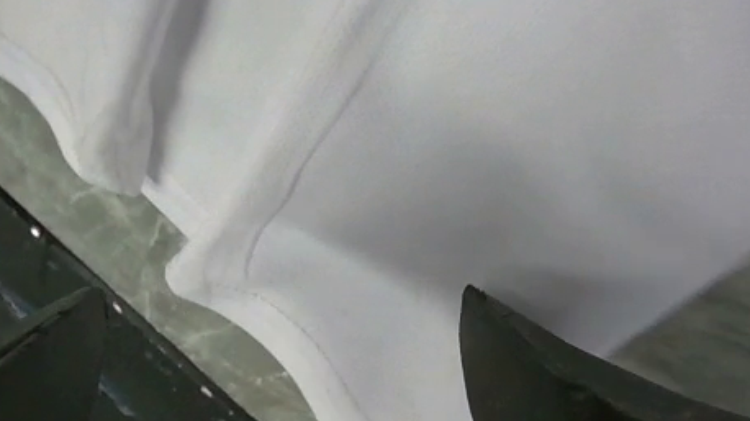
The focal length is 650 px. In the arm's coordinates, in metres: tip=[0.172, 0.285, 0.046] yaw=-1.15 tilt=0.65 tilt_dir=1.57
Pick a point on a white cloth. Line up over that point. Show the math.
White cloth: pixel (400, 67)
Spot straight below the gripper: (361, 228)
Error right in the image ≈ 0.008 m
Error up in the image ≈ 0.047 m
Image right, in the arm's axes = (cos(yaw), sin(yaw)) = (cos(-1.15), sin(-1.15)) = (0.408, -0.913)
Image up, in the arm's axes = (-sin(yaw), cos(yaw)) = (0.913, 0.408)
Move = error right × image right + error up × image up = 0.008 × (0.408, -0.913) + 0.047 × (0.913, 0.408) = (0.046, 0.012) m
Target = tip + move = (0.172, 0.285) + (0.046, 0.012) = (0.218, 0.297) m
Length of the move = √(0.046² + 0.012²) = 0.048 m
Lined up before the move (within 0.02 m)? 0.048 ≥ 0.02, so no
